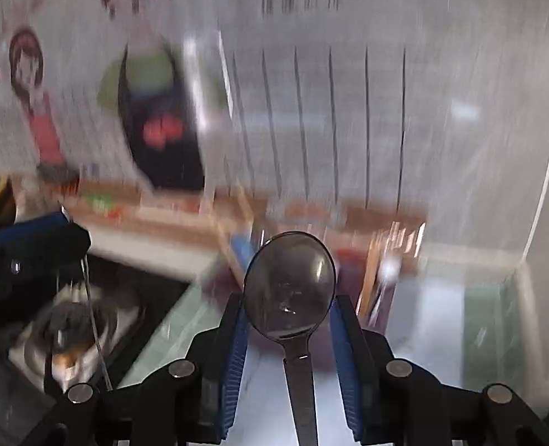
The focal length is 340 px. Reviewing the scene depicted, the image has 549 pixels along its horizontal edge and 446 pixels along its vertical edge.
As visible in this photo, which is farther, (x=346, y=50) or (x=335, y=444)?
(x=346, y=50)

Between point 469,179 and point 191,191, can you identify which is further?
point 191,191

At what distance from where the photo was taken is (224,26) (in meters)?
0.36

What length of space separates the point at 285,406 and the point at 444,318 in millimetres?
227

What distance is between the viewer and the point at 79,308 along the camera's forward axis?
17.58 inches

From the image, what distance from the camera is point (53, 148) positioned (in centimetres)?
64.9

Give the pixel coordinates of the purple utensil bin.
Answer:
[347,272]

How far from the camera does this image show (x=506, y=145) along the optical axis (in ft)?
1.02

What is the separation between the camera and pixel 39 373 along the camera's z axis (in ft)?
1.23

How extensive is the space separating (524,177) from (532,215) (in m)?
0.06

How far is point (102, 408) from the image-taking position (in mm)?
66

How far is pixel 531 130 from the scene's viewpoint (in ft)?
0.94

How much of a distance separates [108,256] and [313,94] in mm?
483

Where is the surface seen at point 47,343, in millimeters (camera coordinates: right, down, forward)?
(-327, 174, 391)

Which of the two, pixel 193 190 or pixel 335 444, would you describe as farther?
pixel 193 190

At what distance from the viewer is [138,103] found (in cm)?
48.2

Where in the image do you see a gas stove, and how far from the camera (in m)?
[80,327], 0.413 m

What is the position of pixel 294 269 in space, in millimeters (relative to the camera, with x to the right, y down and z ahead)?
(7, 16, 117)

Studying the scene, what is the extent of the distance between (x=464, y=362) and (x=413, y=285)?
138mm
